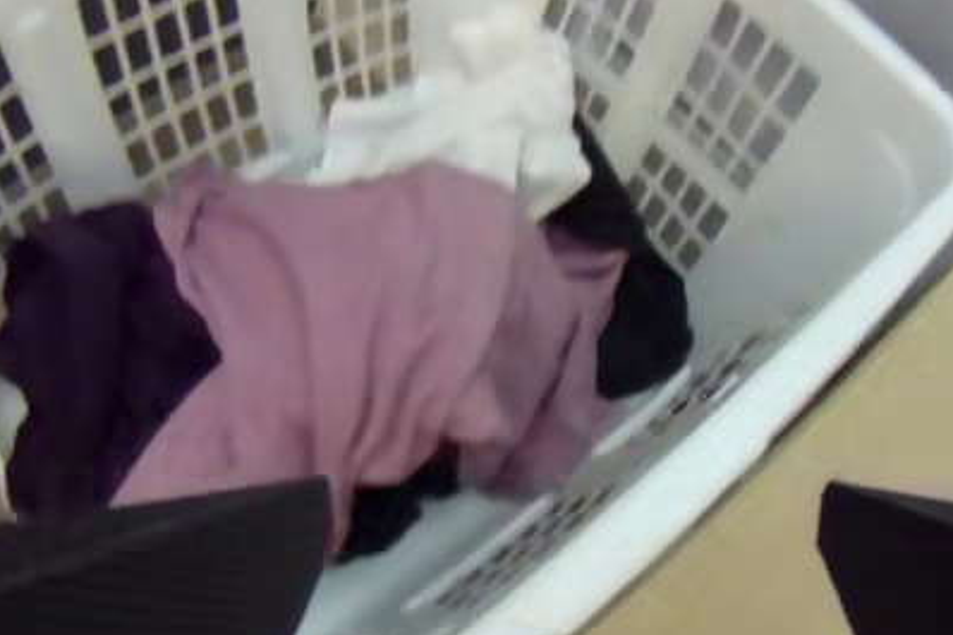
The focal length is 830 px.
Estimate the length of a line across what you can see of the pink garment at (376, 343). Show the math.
Real span ≈ 14.8 cm
Edge pixels: (357, 485), (400, 174)
Span in the image = √((400 - 357)² + (485 - 174)²) = 314 px
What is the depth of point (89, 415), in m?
0.37
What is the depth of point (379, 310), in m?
0.35
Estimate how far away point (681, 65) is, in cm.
51.0
